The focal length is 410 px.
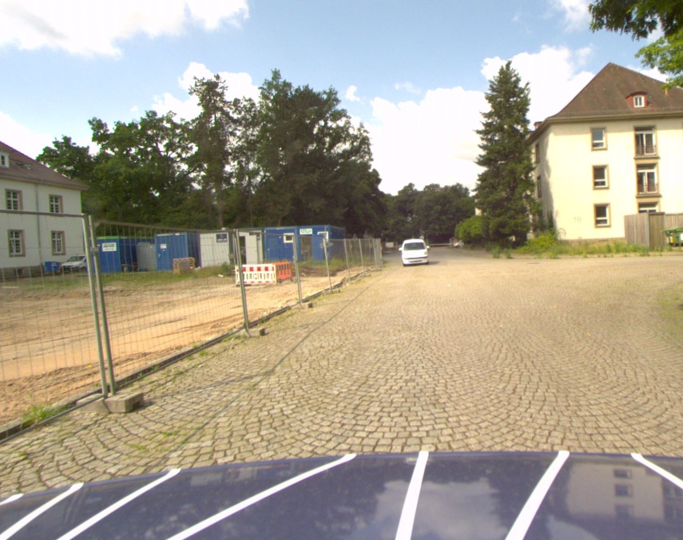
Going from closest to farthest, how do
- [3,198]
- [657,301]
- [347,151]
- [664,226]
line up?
[657,301], [664,226], [3,198], [347,151]

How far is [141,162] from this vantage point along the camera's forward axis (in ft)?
212

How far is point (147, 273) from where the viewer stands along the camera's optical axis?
3082cm

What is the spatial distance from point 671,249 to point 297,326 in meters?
26.1

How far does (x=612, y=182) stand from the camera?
108 feet

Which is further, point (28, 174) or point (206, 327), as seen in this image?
point (28, 174)

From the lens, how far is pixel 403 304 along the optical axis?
37.4 feet

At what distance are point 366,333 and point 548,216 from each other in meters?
35.7

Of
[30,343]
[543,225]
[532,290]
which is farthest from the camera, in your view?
[543,225]

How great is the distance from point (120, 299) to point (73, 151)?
60.2 m

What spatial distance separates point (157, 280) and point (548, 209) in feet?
108

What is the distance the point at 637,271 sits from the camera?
1490cm

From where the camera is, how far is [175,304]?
19041mm

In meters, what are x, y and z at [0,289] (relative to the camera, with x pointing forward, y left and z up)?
(29.54, 19.56, -1.00)

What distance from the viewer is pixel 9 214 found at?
44.7 m

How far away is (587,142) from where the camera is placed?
3317 centimetres

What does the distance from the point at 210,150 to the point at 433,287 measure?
48222 millimetres

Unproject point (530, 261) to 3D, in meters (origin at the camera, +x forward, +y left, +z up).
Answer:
(25.25, -12.48, 0.52)

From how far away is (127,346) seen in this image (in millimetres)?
11215

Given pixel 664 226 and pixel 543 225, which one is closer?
pixel 664 226

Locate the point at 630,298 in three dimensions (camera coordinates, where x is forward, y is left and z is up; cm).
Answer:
(951, -751, -76)

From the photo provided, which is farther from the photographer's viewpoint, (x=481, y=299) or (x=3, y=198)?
(x=3, y=198)

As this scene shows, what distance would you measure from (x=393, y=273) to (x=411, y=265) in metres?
5.21
